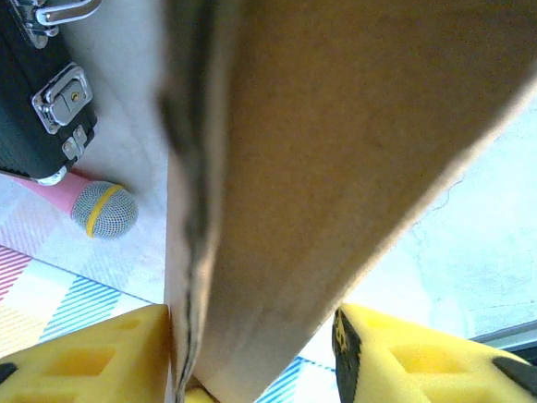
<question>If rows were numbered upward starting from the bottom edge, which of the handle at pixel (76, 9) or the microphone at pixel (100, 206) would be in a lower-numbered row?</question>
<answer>the microphone</answer>
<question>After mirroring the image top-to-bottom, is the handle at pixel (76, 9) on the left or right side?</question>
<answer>left</answer>
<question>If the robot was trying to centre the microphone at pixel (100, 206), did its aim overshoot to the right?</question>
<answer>yes</answer>
